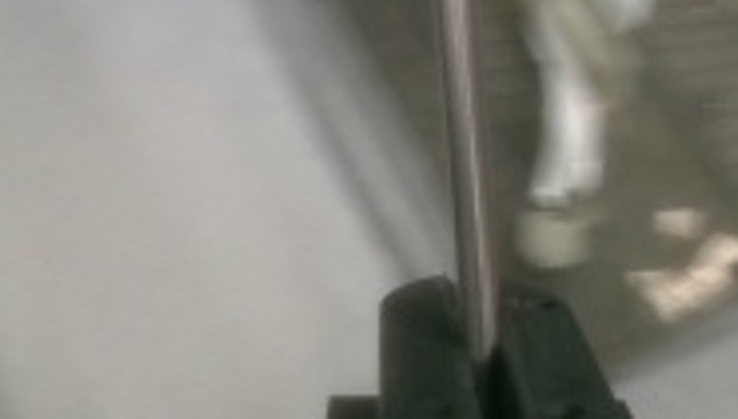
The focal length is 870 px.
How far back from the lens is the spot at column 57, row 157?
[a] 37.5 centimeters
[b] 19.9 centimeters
b
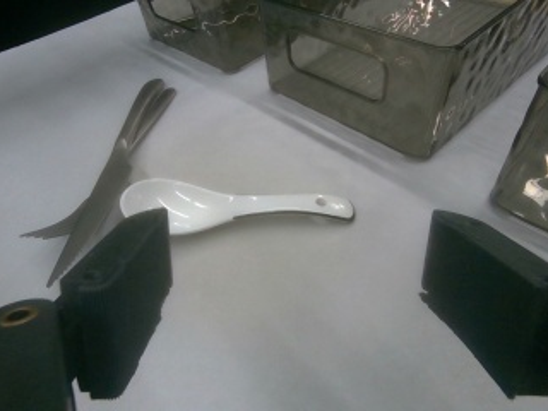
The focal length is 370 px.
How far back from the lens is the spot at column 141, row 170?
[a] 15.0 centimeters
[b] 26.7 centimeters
b
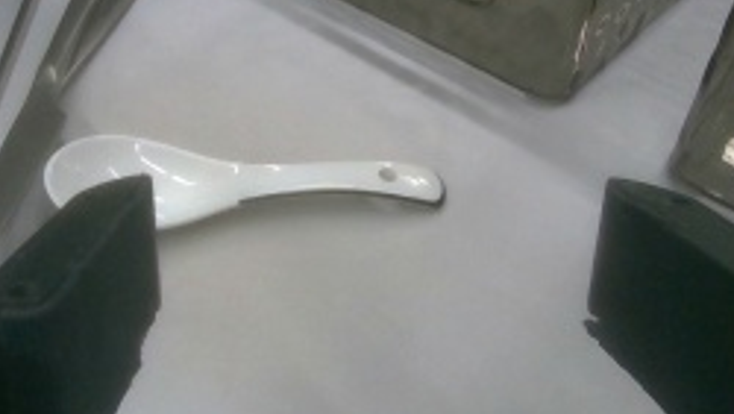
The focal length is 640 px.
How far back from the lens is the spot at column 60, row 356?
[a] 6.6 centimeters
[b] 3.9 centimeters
a
